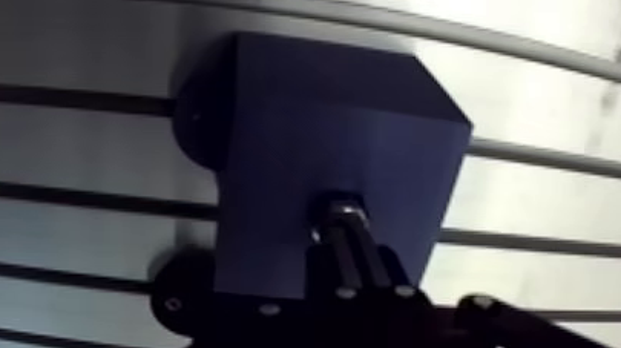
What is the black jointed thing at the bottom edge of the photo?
It looks like part of the robot's gripper.
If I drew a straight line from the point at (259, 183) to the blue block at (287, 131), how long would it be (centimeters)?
About 1.9 cm apart.
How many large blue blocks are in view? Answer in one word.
One
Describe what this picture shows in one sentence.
A dark blue block sits in front of a robot gripper on a pale surface crossed by dark and grey bars or lines.
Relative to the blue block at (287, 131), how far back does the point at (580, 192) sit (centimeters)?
Roughly 11.0 cm.
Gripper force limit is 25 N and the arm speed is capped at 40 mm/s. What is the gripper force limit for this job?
The gripper force limit is 25 N.
